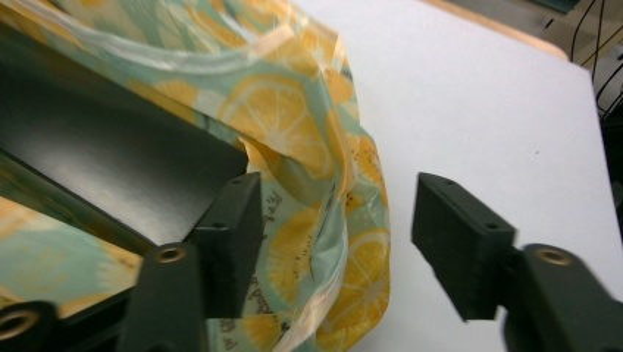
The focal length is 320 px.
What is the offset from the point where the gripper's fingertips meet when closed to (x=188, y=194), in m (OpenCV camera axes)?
(-0.052, -0.002, 0.001)

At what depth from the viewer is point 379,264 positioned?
12.5cm

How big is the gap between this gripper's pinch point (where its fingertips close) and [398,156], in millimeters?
111

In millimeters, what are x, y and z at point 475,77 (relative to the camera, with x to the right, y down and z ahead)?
(146, -88, 279)

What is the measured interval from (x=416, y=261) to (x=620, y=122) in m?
1.25

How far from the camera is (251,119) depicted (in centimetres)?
13.0

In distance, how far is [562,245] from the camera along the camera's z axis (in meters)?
0.19

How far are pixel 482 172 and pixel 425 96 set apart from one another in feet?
0.25

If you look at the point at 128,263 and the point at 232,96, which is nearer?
the point at 128,263

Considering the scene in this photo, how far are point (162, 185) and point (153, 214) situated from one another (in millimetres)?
12

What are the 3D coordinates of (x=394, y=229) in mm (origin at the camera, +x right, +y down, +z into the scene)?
(47, 30, 178)

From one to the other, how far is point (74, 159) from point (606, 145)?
4.682 feet

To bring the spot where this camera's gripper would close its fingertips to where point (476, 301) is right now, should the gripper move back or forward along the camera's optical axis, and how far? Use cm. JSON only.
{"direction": "back", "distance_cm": 3.7}

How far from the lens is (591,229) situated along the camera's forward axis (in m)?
0.21

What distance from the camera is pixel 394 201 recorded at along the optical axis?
189 millimetres

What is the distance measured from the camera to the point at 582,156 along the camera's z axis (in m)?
0.24

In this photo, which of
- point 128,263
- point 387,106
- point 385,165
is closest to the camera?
point 128,263

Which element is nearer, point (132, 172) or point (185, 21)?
point (132, 172)

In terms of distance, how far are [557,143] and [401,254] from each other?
0.18 metres

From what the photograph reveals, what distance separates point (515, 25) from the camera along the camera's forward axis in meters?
1.65

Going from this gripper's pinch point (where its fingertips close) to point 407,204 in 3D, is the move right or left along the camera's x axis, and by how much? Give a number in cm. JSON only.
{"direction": "right", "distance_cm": 4.9}

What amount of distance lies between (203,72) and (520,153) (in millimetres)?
226

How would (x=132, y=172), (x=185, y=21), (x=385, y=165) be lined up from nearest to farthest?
(x=132, y=172) → (x=185, y=21) → (x=385, y=165)

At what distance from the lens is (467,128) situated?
0.782 feet

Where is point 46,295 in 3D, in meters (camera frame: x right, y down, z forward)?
(-0.069, 0.031, 0.083)

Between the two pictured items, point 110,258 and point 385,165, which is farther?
point 385,165

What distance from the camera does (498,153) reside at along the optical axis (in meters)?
0.23
